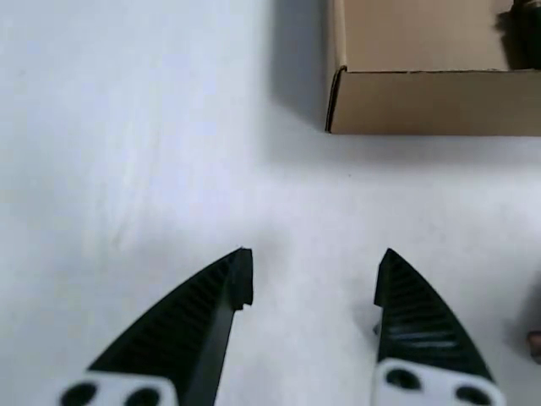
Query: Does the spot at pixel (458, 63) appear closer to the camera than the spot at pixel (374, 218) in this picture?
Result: No.
